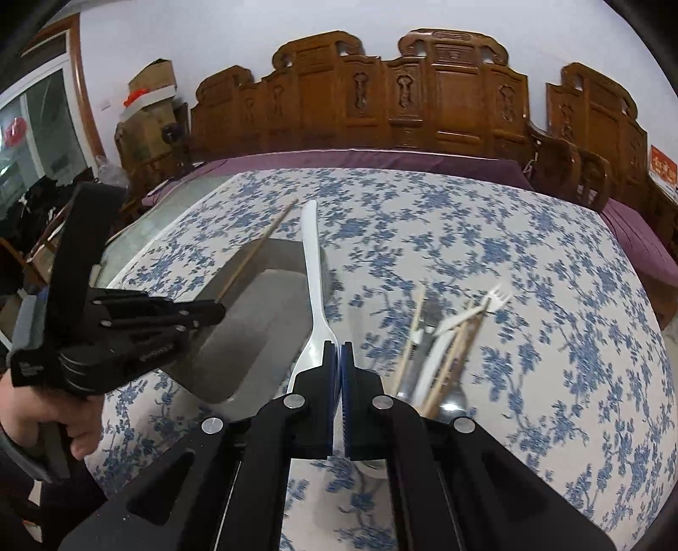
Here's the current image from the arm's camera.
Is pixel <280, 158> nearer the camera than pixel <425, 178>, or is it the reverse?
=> Pixel <425, 178>
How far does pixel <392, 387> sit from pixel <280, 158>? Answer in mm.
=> 1245 mm
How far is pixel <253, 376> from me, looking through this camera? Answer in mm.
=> 245 mm
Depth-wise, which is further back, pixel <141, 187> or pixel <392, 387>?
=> Pixel <141, 187>
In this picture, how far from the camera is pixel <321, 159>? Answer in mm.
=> 1067 mm
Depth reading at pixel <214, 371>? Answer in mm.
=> 253 mm
